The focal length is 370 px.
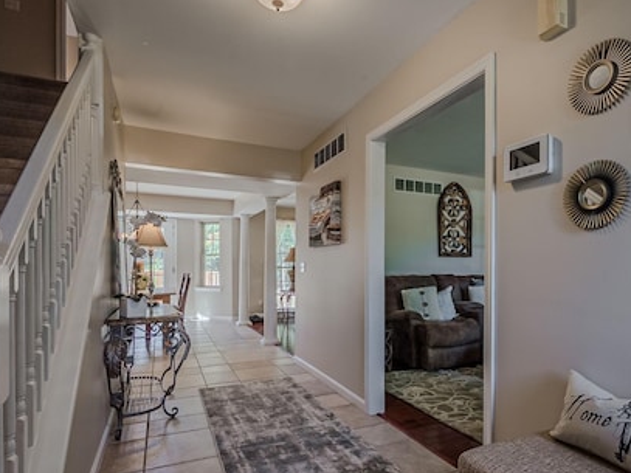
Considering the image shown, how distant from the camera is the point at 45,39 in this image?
4446mm

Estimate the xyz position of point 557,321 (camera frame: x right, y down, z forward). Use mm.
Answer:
(1061, 373, 1477)

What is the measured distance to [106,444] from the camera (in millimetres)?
2588

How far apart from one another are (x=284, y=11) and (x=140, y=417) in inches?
121

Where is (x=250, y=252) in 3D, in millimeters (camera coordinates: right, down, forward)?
(-1258, 363, 7988)

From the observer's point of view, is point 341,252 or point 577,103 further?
point 341,252

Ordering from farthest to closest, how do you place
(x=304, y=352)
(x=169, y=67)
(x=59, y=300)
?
1. (x=304, y=352)
2. (x=169, y=67)
3. (x=59, y=300)

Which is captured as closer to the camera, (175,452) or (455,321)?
(175,452)

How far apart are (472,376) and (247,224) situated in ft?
17.3

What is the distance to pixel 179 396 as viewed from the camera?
3.54 m

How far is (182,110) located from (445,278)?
146 inches

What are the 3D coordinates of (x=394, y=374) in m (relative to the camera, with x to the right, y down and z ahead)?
(0.90, 1.54, 3.95)

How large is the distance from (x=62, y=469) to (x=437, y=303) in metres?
3.74

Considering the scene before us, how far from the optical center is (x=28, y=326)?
54.3 inches

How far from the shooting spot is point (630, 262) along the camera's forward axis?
1229mm

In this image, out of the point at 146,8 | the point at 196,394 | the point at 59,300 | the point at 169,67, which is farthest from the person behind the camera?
the point at 196,394

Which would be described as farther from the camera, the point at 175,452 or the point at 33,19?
the point at 33,19

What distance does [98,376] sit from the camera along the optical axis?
8.02 feet

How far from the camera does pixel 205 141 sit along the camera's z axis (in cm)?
438

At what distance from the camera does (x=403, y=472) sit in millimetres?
2017

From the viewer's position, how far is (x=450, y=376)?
12.3ft

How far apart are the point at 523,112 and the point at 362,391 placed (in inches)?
94.1

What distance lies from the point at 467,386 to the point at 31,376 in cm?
330
